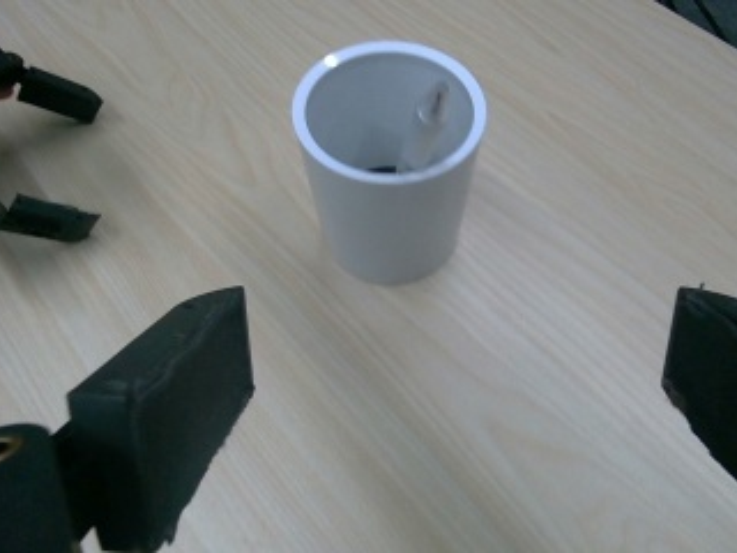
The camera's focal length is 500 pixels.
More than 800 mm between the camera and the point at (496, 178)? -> no
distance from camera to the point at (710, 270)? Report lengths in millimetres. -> 282 mm
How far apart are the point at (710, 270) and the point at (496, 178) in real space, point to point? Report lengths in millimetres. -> 141 mm
